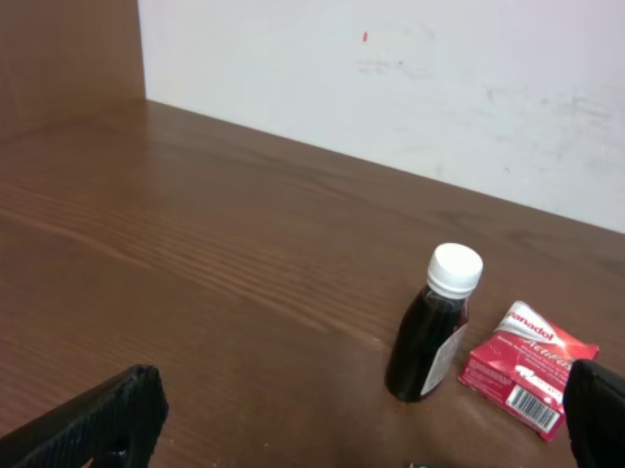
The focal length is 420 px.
**Relative to where the hand is now, is the white cap left or right? Reply in plain English.**
With respect to the fingers, the white cap is located on the right.

**How far in front of the tool tip does the white cap sit along the approach axis, ignoring sideways offset? Reply in plain English.**
Along the gripper's pointing direction, the white cap lies ahead of the fingertips by 13.5 centimetres.

**Left or right: where is the red box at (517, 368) relative to the jaws? Reply in plain English.**
In this image, the red box sits on the gripper's right.

